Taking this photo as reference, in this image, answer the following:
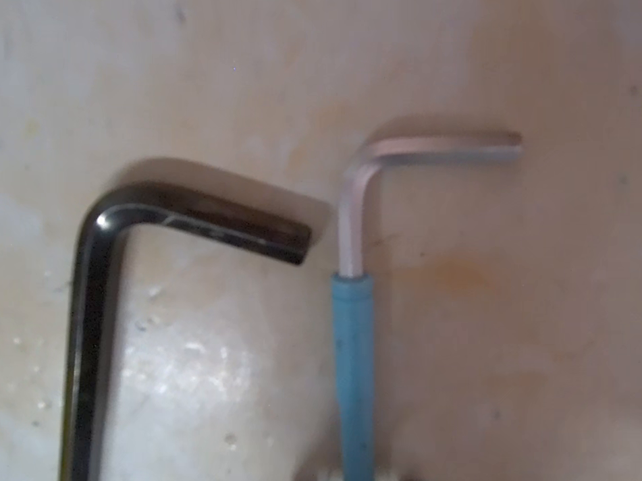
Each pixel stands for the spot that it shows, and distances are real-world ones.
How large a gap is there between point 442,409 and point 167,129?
0.07 metres

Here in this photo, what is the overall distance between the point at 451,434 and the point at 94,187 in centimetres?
7.9

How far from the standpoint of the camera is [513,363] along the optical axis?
8.3cm

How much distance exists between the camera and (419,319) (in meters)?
0.08

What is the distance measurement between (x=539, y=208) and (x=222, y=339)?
61 mm

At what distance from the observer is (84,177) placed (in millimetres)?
81

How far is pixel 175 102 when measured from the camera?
7.6 centimetres

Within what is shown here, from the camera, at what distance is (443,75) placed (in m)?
0.07

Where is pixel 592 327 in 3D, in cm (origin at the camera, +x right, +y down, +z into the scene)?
(5.0, 1.5, 8.0)

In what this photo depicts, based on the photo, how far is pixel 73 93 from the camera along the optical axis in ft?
0.25

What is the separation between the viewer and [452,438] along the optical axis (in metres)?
0.09

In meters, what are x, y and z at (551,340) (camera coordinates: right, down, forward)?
(0.043, 0.018, 0.081)

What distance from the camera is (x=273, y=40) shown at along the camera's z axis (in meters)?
0.07

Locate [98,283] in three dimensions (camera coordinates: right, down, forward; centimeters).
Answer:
(-3.9, 0.7, 8.3)

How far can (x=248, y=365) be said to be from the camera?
0.09 m

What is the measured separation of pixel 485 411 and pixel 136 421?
7.0cm

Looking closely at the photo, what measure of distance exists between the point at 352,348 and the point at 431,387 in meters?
0.02

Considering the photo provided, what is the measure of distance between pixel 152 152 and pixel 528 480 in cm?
9.4
